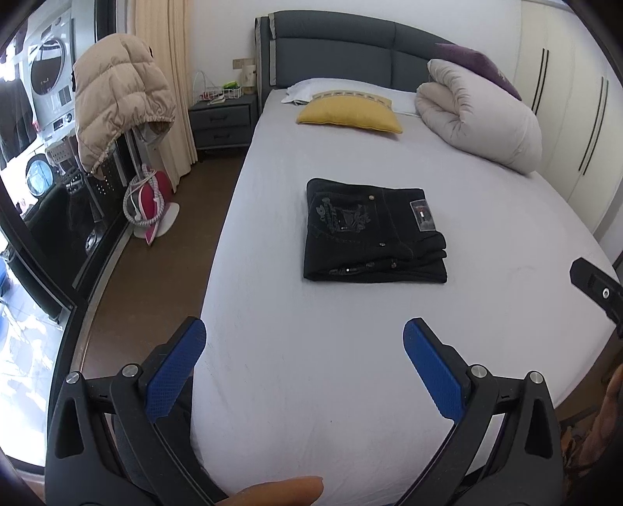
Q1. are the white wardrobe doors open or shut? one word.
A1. shut

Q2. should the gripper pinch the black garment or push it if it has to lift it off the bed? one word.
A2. pinch

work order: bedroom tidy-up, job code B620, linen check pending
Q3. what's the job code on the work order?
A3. it's B620

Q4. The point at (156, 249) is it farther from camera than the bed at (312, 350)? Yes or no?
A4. Yes

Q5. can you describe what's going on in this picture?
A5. it's a bedroom seen from above a bed with a white sheet, and a black piece of clothing is lying on it. pillows and a rolled-up quilt are near the grey headboard, with white wardrobes on the right and a glass door on the left. two gripper fingers with blue pads reach in from the bottom.

